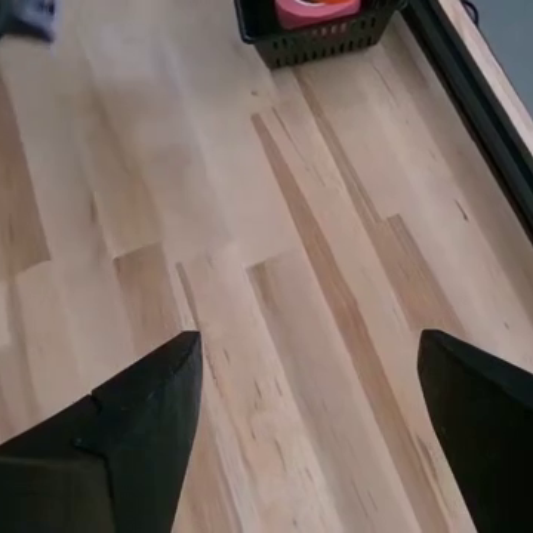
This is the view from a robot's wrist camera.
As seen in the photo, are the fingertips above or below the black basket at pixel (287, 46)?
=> below
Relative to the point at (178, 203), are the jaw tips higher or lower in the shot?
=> lower
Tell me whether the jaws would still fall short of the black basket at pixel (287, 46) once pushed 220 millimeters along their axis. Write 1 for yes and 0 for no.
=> 1
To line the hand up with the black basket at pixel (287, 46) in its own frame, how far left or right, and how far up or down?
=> 1 millimeter to the right and 83 millimeters up
